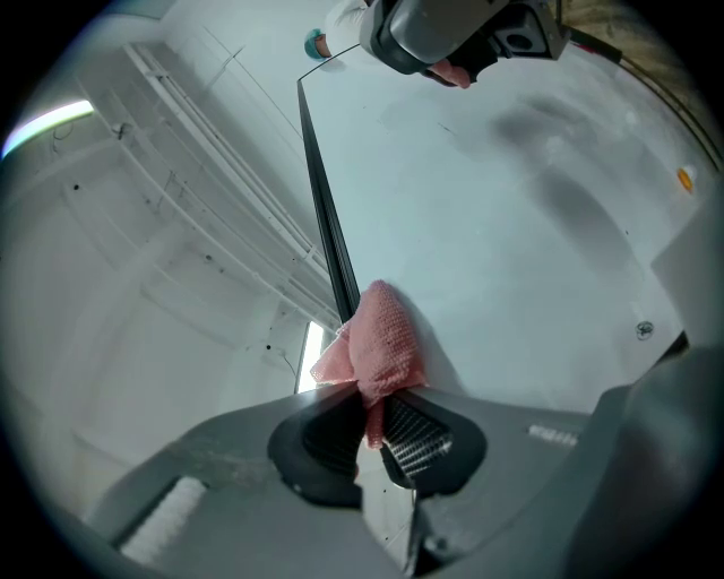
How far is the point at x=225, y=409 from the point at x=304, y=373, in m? 1.00
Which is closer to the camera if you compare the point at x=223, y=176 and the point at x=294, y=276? point at x=223, y=176
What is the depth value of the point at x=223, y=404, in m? 1.22
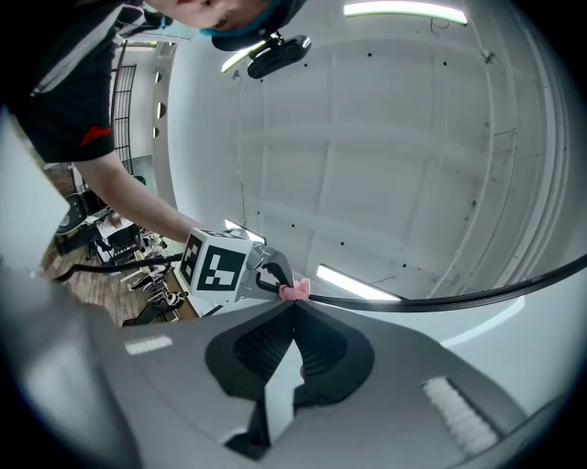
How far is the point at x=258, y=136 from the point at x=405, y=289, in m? 4.02
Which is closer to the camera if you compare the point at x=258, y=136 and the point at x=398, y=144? point at x=398, y=144
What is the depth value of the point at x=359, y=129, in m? 1.56
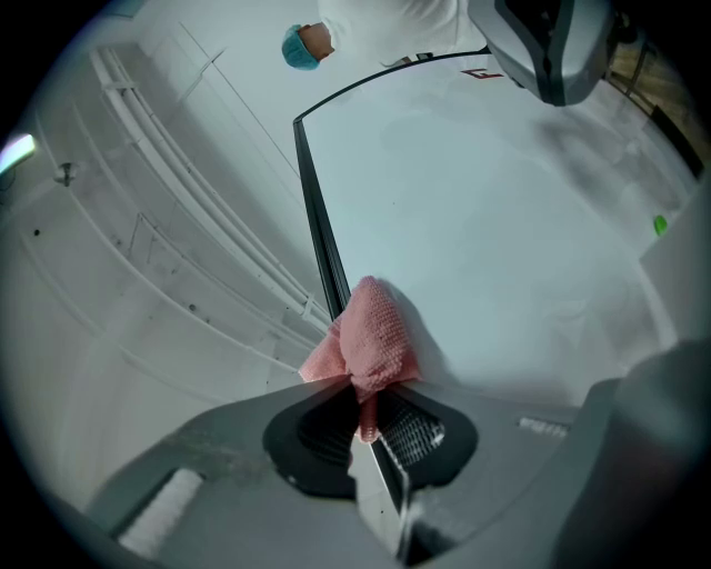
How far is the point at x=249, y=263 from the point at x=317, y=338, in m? 1.54
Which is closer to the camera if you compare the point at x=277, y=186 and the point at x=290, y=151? point at x=290, y=151
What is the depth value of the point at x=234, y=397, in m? 1.37
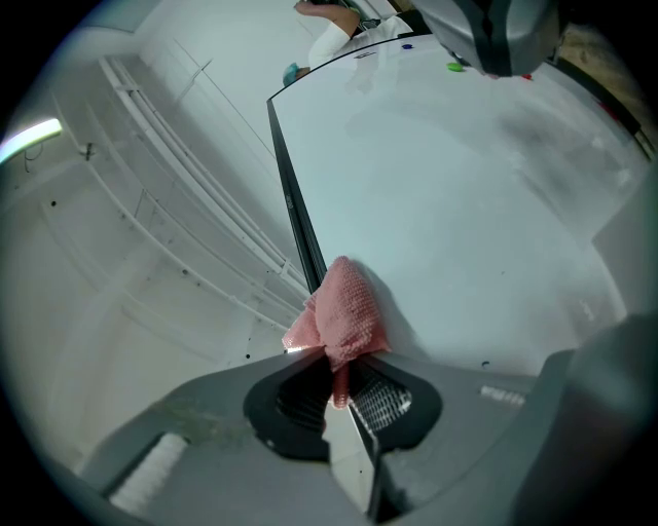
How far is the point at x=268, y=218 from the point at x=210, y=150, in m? 1.10
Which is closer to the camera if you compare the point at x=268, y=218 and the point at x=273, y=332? point at x=268, y=218
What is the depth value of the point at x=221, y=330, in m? 1.63
